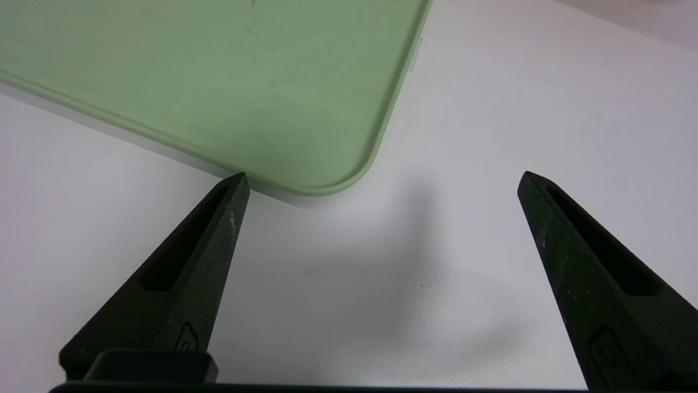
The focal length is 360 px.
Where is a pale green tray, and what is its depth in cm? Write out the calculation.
Position in the image: (255, 82)
Edge pixels: (46, 97), (396, 97)
Span in pixels = 396 - 46 = 350 px
Physical span ≈ 19.3 cm
Distance from the camera = focal length * physical span / span in pixels = 360 * 19.3 / 350 = 19.9 cm
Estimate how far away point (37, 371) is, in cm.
15.2
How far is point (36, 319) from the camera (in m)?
0.16
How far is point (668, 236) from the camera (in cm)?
21.5
